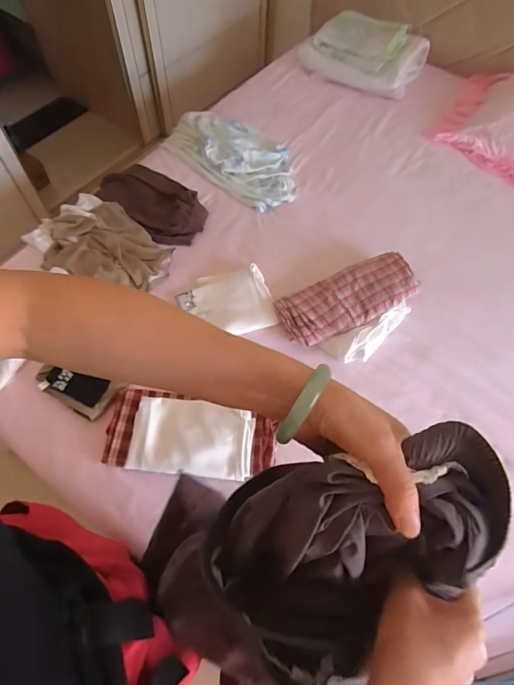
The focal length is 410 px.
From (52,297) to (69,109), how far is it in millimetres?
2256

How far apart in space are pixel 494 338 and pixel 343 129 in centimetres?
87.3

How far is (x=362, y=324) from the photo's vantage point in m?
1.013

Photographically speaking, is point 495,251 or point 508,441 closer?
point 508,441

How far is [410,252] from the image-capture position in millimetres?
1132

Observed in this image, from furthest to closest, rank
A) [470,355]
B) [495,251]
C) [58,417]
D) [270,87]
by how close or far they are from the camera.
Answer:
[270,87], [495,251], [470,355], [58,417]

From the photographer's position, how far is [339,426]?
0.276m

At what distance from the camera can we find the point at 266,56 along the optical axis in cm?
206.5

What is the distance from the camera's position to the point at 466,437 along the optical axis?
277 mm

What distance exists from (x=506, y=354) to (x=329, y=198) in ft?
2.140

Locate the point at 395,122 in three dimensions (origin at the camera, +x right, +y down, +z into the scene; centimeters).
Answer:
(49.0, -77.9, 144.7)

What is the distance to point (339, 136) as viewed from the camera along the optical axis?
1403mm

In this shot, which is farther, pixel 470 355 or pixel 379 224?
pixel 379 224

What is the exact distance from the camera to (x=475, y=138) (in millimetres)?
1354

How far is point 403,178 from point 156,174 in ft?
2.526

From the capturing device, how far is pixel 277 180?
49.51 inches

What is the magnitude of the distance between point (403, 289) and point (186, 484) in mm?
705

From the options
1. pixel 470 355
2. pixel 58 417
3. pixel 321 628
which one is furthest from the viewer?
pixel 470 355

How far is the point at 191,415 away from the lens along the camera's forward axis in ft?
2.930

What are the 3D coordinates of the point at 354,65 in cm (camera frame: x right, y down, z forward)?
(34.8, -98.7, 145.4)

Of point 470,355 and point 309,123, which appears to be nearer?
point 470,355

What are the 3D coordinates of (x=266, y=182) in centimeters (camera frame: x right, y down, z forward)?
(2.9, -48.5, 124.4)

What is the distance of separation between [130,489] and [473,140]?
1.471 meters
